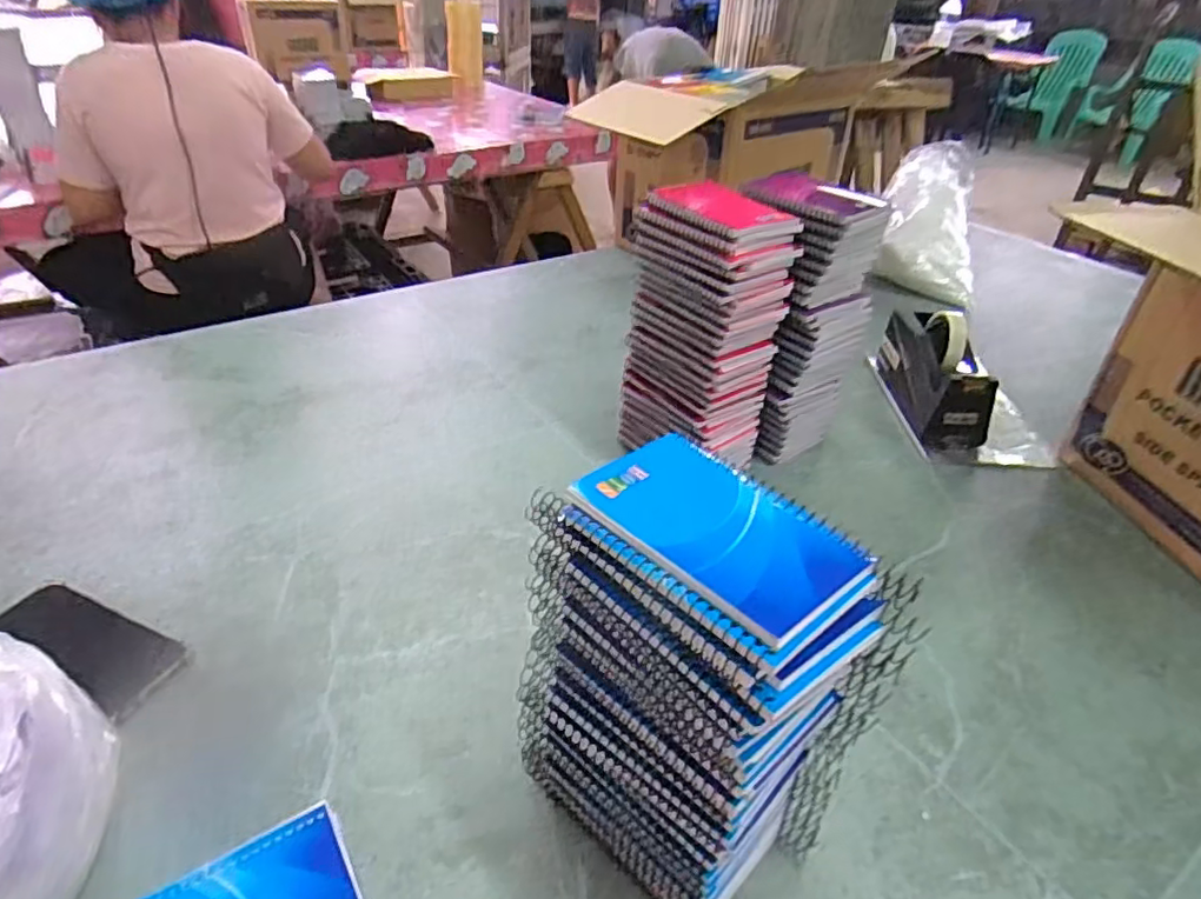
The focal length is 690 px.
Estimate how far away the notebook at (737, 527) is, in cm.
33.6
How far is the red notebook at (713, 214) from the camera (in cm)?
64.6
